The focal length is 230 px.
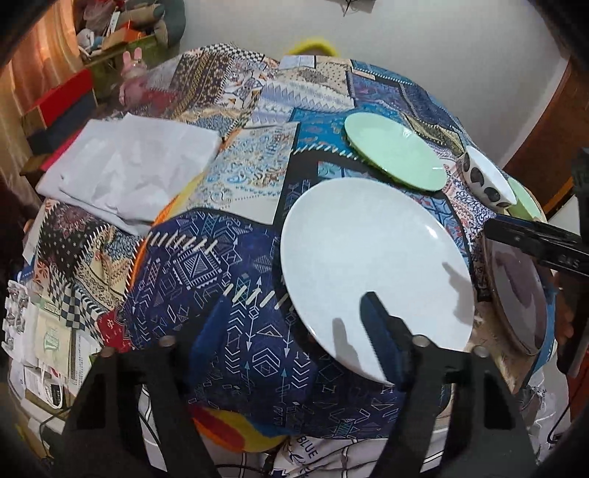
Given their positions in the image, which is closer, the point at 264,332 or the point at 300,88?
the point at 264,332

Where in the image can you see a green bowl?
[524,202]

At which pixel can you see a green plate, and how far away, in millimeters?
(394, 150), 312 millimeters

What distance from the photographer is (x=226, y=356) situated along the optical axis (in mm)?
135

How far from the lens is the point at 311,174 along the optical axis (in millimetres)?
237

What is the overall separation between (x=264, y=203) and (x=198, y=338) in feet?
0.539

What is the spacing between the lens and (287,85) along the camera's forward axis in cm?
44.6

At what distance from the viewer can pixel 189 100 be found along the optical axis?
22.70 inches

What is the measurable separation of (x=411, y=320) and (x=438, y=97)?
6.100ft

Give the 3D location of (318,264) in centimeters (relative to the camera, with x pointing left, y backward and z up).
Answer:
(-1.7, -16.3, -2.0)

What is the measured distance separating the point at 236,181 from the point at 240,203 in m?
0.045

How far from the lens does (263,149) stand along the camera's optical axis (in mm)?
315

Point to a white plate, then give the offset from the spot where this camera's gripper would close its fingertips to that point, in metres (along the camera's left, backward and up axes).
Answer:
(375,264), offset (-0.069, -0.054, 0.011)

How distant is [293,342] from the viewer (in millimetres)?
139

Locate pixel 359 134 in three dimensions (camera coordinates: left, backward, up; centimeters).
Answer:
(-9.6, -30.5, 15.4)

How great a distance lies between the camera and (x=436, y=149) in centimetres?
35.7

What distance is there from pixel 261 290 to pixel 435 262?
0.171m

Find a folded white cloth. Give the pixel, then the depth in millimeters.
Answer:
[129, 169], 365 millimeters

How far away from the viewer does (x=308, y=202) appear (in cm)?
18.6

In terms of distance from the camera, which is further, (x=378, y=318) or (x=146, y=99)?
(x=146, y=99)

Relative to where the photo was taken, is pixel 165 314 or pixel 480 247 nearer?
pixel 165 314
